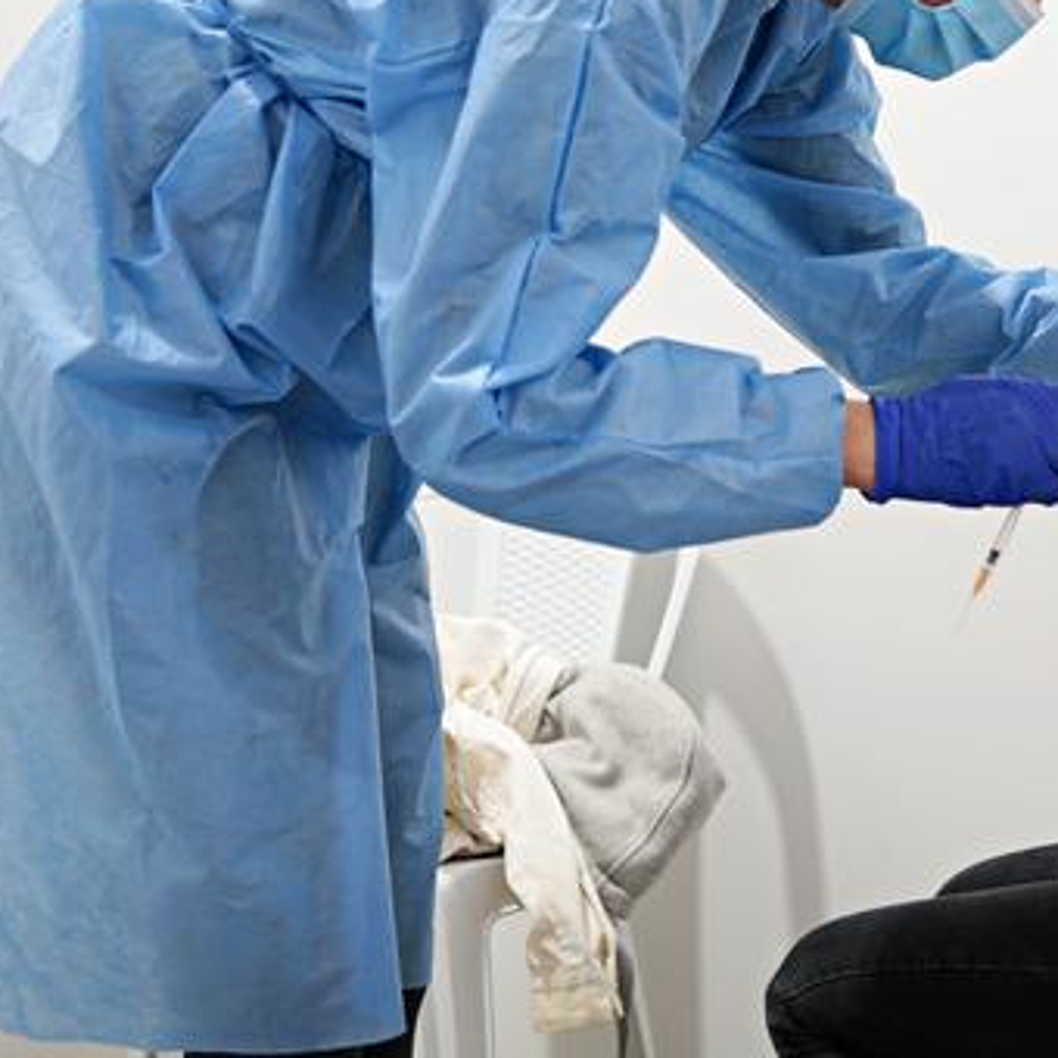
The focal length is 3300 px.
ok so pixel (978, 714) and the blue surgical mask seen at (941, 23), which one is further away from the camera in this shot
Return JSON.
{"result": "pixel (978, 714)"}
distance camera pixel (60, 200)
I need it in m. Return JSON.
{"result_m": 1.91}
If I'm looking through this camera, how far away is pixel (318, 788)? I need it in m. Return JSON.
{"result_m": 1.93}
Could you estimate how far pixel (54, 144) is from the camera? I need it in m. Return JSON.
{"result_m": 1.91}
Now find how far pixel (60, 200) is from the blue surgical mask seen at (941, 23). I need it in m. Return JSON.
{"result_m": 0.54}
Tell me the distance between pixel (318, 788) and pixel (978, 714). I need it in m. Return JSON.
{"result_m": 1.08}
